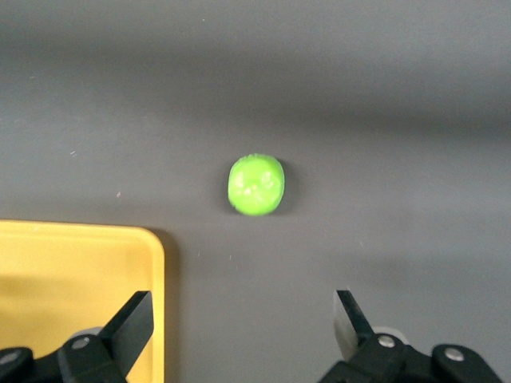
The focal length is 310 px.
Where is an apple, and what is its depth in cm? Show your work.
Location: (256, 184)
Edge pixels: (256, 153), (256, 215)
Size in pixels = 215 - 153 = 62 px
Actual size ≈ 7.1 cm
Depth = focal length * actual size / size in pixels = 310 * 7.1 / 62 = 35.5 cm
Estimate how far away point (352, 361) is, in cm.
9.3
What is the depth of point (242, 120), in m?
0.40
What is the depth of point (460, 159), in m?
0.40
